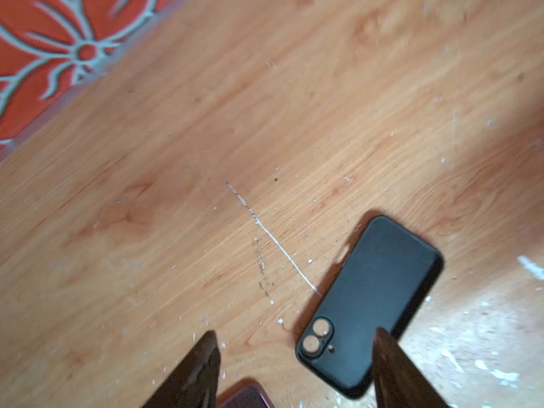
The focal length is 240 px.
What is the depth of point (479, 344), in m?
0.21
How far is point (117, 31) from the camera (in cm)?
28.9
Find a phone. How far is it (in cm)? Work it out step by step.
Position in the image: (393, 265)
Endpoints: (322, 379), (413, 234)
Size in the image = sqrt((413 - 322)^2 + (379 - 234)^2) = 171 px
Actual size ≈ 15.4 cm
Depth = focal length * actual size / size in the image = 240 * 15.4 / 171 = 21.6 cm
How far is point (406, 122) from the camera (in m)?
0.23
